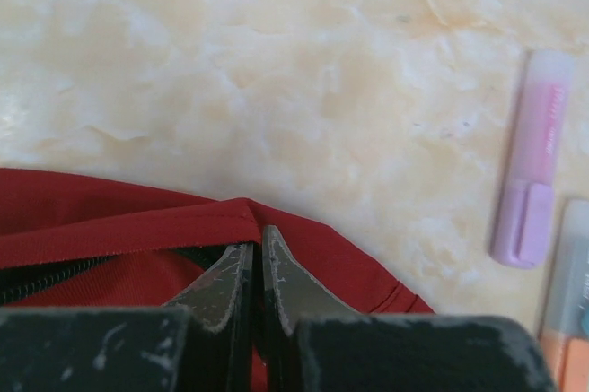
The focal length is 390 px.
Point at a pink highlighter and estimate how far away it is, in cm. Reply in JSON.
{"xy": [532, 159], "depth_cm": 20.3}
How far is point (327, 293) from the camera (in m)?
0.084
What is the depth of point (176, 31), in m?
0.183
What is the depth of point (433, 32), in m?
0.207
